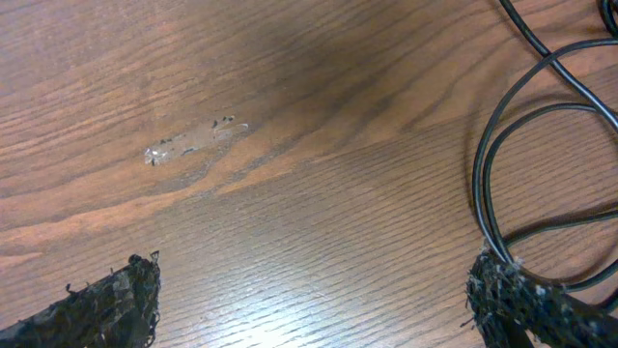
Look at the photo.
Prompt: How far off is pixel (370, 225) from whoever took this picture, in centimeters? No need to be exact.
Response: Estimated at 22 cm.

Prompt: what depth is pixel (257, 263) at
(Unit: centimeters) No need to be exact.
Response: Approximately 22 cm.

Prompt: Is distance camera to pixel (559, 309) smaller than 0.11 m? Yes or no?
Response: Yes

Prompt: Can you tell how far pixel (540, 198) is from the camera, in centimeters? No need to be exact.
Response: Approximately 22 cm.

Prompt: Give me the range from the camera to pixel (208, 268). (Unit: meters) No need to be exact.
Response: 0.23 m.

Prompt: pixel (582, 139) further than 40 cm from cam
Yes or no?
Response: No

